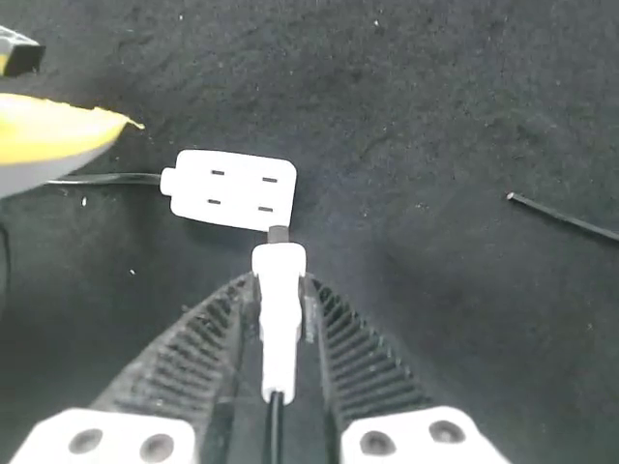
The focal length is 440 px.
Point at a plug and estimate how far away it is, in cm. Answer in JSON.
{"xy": [280, 263], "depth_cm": 12.5}
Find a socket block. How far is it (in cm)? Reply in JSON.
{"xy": [229, 188], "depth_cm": 17.9}
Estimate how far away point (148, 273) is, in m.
0.197
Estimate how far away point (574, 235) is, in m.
0.199
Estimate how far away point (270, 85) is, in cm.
19.7
